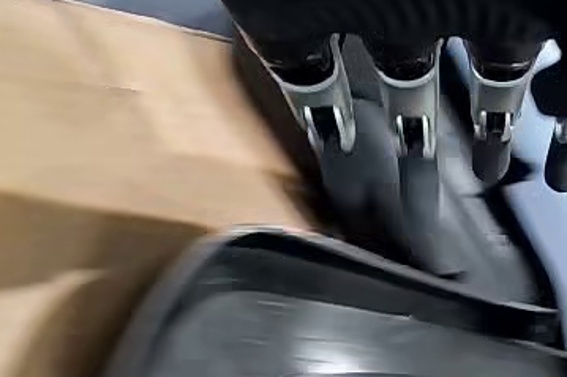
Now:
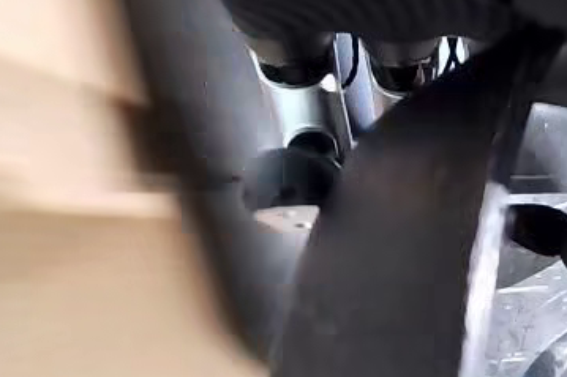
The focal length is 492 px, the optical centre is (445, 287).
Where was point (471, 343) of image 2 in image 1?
moved
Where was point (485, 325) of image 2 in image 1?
moved
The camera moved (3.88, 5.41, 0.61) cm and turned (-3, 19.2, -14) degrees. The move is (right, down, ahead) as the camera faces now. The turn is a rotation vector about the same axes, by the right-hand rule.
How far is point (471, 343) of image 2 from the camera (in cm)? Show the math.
Match in image 1: it moved, so can't triangulate
Depth by eye: about 6.1 cm
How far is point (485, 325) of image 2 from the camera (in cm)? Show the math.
Match in image 1: it moved, so can't triangulate
Depth by eye: about 6.2 cm
